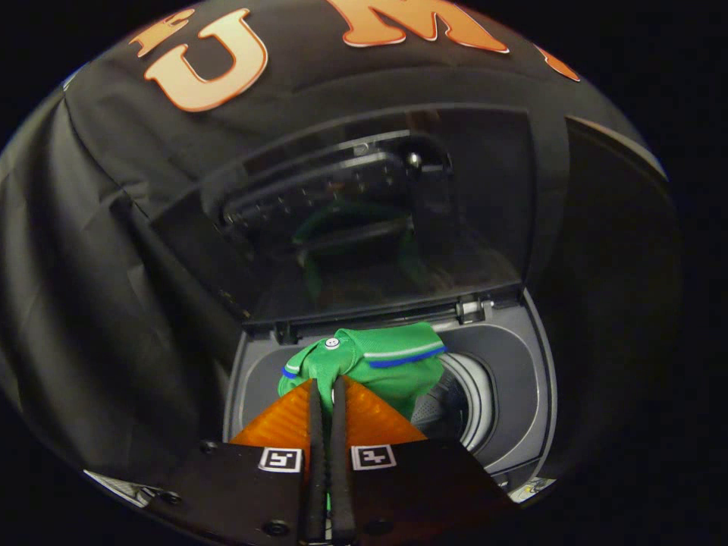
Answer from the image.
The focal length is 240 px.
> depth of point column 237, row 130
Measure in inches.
15.6
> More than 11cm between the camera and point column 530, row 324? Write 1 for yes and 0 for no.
1
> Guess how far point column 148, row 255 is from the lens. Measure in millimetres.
484
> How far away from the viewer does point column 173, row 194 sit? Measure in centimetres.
48.8
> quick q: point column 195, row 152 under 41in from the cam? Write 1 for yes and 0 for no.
1
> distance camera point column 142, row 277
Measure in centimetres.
45.9
